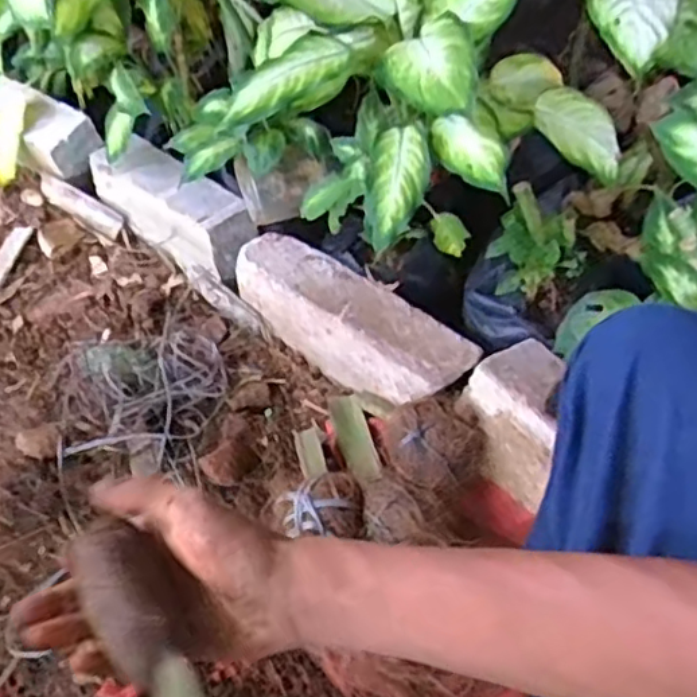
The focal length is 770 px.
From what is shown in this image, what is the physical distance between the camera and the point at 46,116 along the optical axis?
100.7cm

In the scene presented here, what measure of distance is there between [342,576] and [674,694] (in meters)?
0.156

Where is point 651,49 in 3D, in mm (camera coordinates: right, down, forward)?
(258, -255, 679)

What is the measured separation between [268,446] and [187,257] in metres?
0.275

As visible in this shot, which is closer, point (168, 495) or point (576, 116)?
point (168, 495)

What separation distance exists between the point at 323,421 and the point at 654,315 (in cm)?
51.5

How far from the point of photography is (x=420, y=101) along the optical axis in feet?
2.096

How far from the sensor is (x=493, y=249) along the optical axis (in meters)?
0.846

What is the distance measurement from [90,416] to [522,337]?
0.500 m

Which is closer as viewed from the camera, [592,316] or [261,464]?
[592,316]

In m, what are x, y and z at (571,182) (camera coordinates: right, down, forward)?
(0.261, -0.195, 0.926)

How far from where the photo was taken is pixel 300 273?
87.6 centimetres

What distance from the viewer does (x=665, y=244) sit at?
0.754 metres

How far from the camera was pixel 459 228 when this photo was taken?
0.822m

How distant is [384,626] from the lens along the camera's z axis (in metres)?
0.375

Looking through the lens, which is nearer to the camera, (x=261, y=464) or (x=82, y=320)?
(x=261, y=464)

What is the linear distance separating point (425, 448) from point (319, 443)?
156 mm

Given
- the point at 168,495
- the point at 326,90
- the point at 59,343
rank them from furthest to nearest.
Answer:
the point at 59,343 > the point at 326,90 > the point at 168,495

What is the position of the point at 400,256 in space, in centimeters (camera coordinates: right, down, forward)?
(6.1, -11.0, 92.8)

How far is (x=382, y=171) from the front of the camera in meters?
0.719

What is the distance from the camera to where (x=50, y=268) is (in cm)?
102.9

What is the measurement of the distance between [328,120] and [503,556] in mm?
798

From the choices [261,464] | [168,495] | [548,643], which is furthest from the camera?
[261,464]
